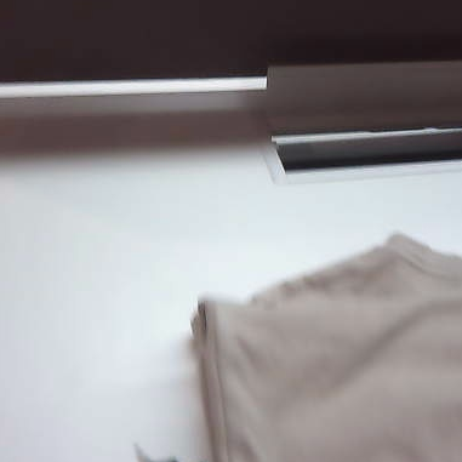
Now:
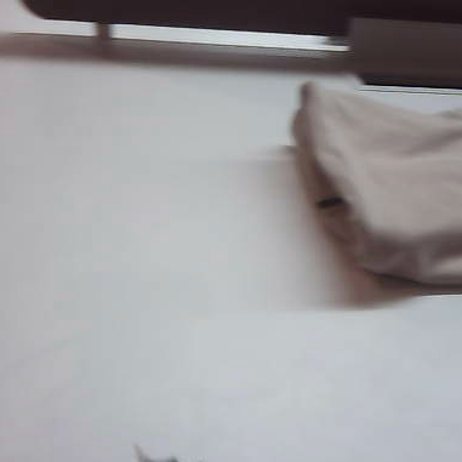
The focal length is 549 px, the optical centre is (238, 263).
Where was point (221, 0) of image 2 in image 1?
[93, 53]
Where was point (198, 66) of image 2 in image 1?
[72, 152]
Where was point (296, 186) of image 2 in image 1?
[196, 440]
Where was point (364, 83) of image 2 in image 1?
[282, 166]
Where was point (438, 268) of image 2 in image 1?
out of view
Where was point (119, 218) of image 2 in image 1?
out of view
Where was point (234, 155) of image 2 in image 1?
[117, 376]
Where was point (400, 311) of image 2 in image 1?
out of view
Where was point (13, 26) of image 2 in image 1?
out of view
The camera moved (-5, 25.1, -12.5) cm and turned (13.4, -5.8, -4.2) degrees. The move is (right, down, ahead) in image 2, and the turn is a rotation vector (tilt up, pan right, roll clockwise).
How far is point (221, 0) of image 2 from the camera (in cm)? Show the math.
In image 1: (93, 53)
Lens distortion: small
With the camera's turn undone = (93, 53) rotated by (-13.4, 5.8, 4.2) degrees = (168, 186)
Shift in y = 186 − 0 = 186 px
Pixels from centre = 186 − 263 = -77 px
Depth = (focal length × move down − pixels from centre × move ahead) ÷ shift = (549 × 25.1 − (-77) × (-12.5)) ÷ 186 = (13779.9 − 962.5) ÷ 186 = 12817.4 ÷ 186 = 68.9 cm
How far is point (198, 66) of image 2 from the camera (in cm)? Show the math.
In image 1: (72, 152)
Lens distortion: small
With the camera's turn undone = (72, 152) rotated by (-13.4, 5.8, 4.2) degrees = (138, 274)
Shift in y = 274 − 66 = 208 px
Pixels from centre = 274 − 263 = 11 px
Depth = (focal length × move down − pixels from centre × move ahead) ÷ shift = (549 × 25.1 − 11 × (-12.5)) ÷ 208 = (13779.9 − (-137.5)) ÷ 208 = 13917.4 ÷ 208 = 66.9 cm
